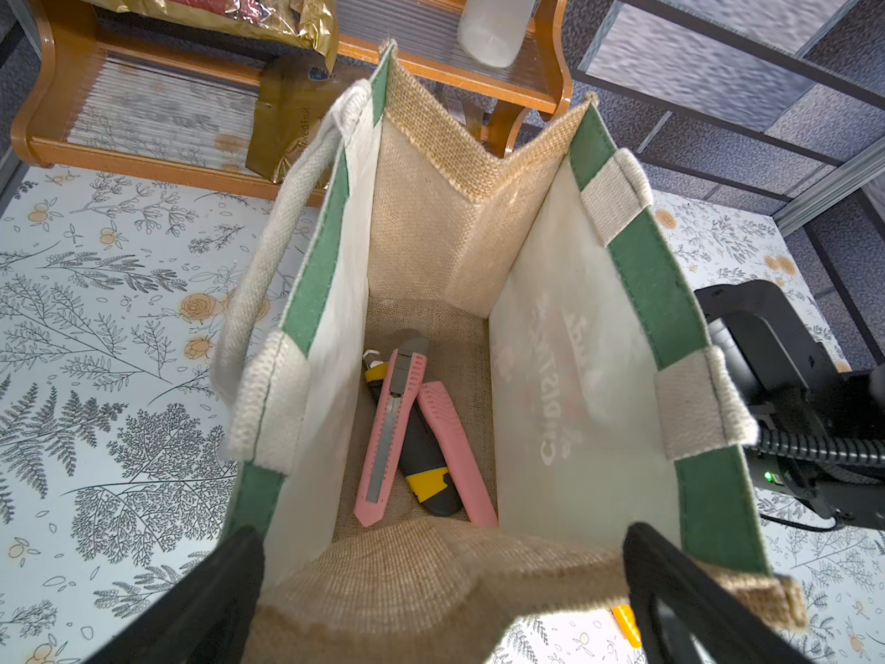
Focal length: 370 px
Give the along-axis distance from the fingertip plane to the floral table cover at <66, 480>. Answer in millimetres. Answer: 131 mm
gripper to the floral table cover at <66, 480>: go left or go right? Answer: Left
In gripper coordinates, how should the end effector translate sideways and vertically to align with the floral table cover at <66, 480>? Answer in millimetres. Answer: 269 mm left, 124 mm down
